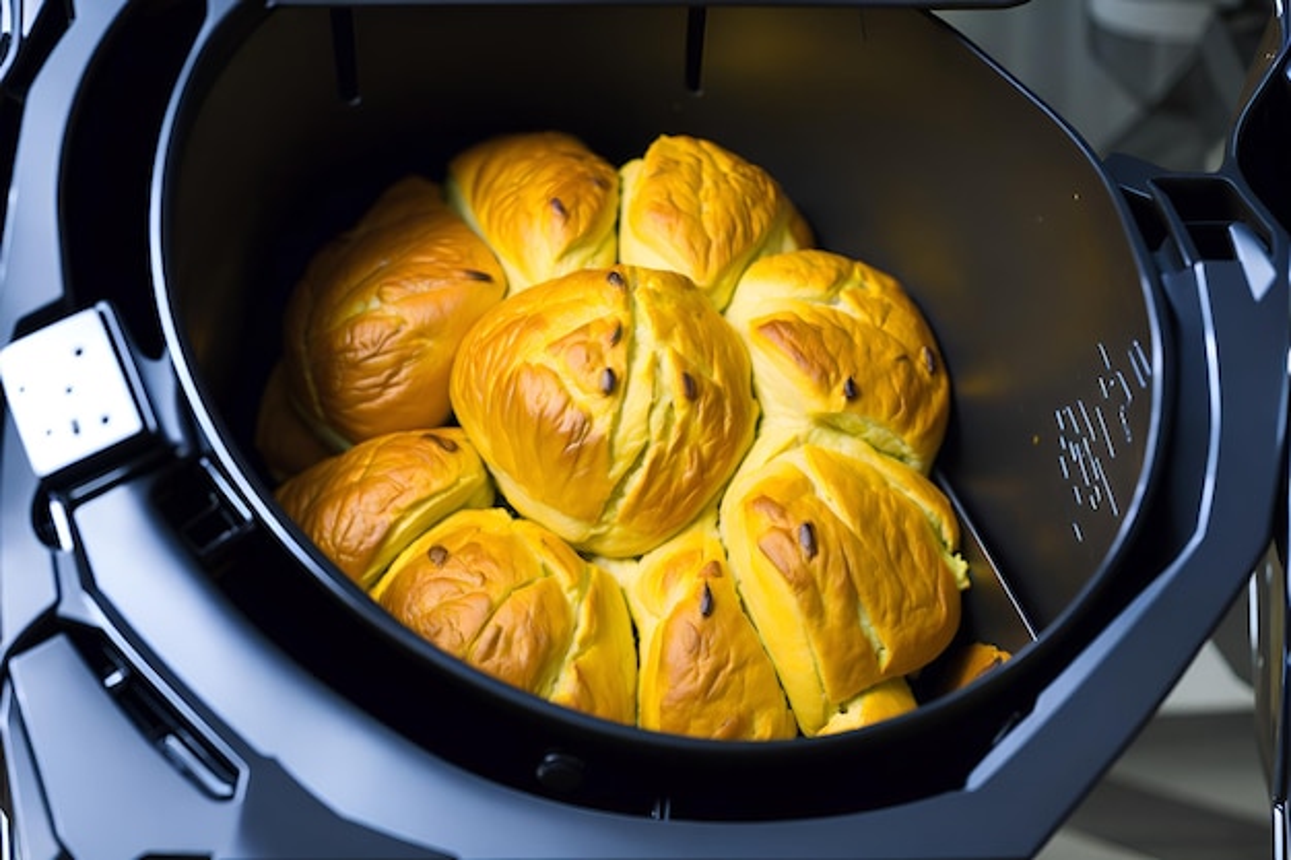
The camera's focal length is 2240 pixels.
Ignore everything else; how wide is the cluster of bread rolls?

around 19.0 centimeters

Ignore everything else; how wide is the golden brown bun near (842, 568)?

around 6.4 centimeters

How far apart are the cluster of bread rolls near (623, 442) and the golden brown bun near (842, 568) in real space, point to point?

around 6.4 centimeters

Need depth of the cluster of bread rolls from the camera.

around 56.7 centimeters

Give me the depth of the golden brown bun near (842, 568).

around 55.6 centimeters

